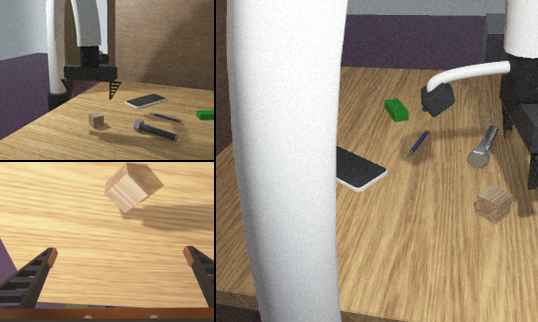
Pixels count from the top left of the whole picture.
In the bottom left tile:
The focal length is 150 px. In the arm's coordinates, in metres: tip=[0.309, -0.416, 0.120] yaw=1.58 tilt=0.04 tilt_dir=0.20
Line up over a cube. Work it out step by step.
Cube: at (125, 188)
Going straight down, the gripper lands at: (118, 195)
Offset right in the image ~ 0.007 m
Offset up in the image ~ 0.028 m
Image right, in the arm's axes = (cos(yaw), sin(yaw)) = (cos(1.58), sin(1.58)) = (-0.009, 1.000)
Image up, in the arm's axes = (-sin(yaw), cos(yaw)) = (-1.000, -0.009)
Move = offset right * image right + offset up * image up = 0.007 * (-0.009, 1.000) + 0.028 * (-1.000, -0.009) = (-0.028, 0.007) m
New position = tip + move = (0.309, -0.416) + (-0.028, 0.007) = (0.281, -0.409) m
Length of the move = sqrt((-0.028)**2 + 0.007**2) = 0.029 m
Lined up already (within 0.02 m)? 0.029 >= 0.02, so no
